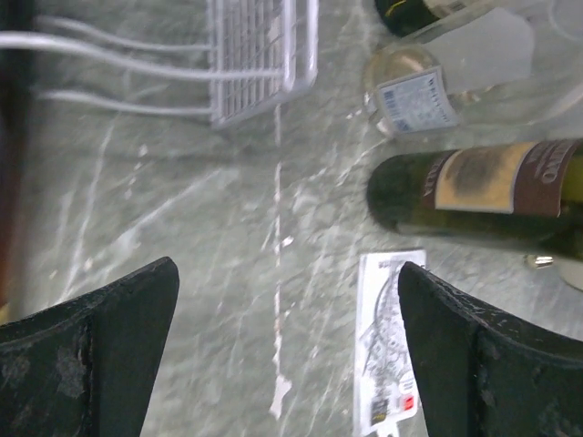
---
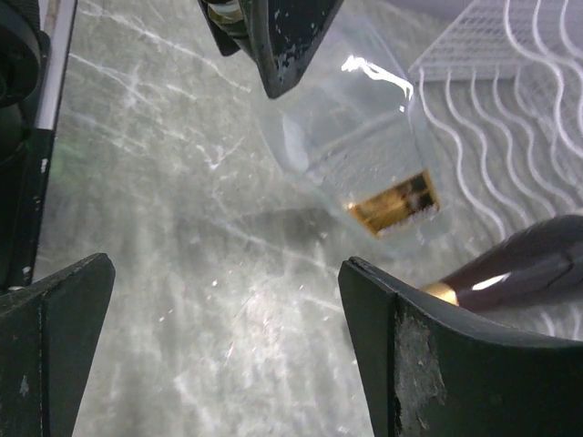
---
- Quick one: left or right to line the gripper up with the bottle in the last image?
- right
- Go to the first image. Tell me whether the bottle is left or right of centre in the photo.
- right
